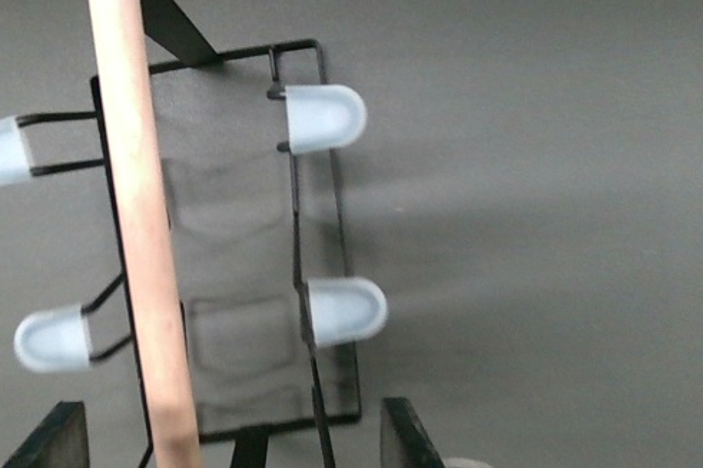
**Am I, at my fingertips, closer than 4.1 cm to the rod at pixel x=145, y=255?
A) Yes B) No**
B) No

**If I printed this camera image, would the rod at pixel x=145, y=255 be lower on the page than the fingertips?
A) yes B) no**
B) no

